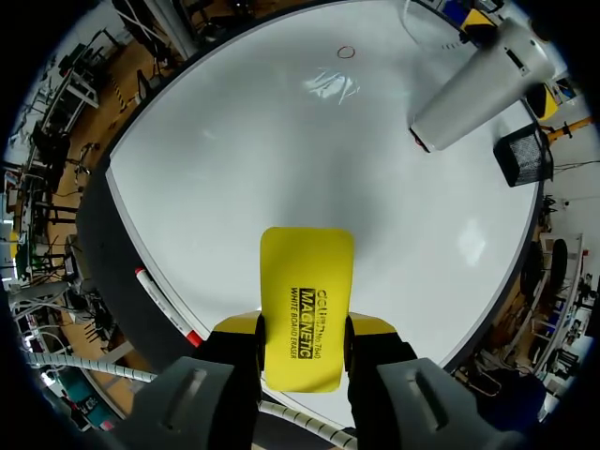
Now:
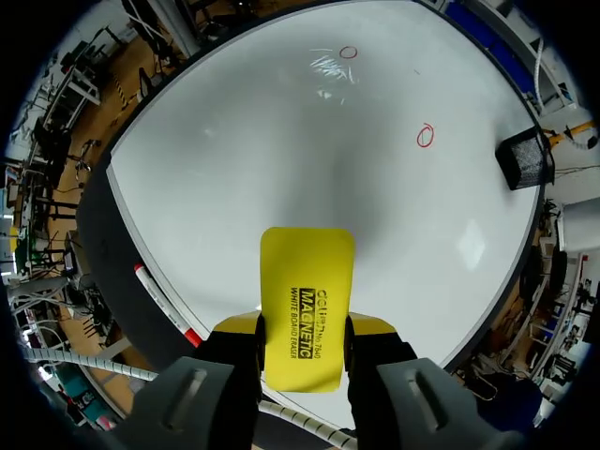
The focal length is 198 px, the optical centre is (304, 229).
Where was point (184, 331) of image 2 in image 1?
[186, 333]
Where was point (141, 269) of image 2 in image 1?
[141, 272]
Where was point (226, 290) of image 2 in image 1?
[226, 291]
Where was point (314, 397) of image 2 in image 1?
[315, 396]
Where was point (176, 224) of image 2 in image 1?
[176, 226]
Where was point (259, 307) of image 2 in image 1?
[259, 308]
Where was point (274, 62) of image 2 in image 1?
[271, 63]
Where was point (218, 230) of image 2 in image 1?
[218, 232]
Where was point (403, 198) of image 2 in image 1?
[402, 197]
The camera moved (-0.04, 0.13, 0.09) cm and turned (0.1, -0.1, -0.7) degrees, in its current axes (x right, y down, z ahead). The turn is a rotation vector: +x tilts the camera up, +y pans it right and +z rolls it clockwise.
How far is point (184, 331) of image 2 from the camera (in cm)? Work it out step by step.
Match in image 1: (186, 333)
Lens distortion: too large to triangulate
Estimated depth ~ 17.7 cm
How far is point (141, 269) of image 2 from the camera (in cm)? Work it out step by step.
Match in image 1: (141, 272)
Lens distortion: too large to triangulate
Estimated depth ~ 18.0 cm
